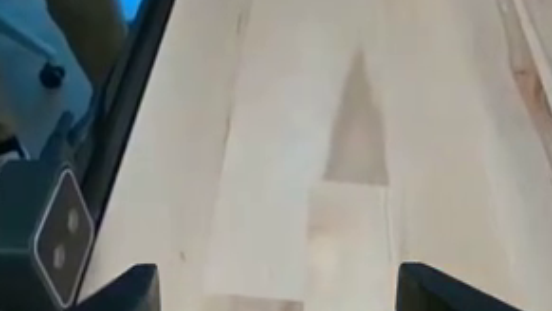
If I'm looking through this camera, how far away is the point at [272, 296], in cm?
I'd estimate 25.7 cm.
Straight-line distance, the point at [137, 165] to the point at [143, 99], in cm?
It's about 5.1 cm.
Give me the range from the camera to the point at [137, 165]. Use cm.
About 30.6 cm.
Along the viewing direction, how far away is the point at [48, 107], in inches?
The depth is 58.3 in.
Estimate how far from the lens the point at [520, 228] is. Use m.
That's 0.291 m.
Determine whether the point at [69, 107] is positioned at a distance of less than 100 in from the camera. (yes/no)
yes
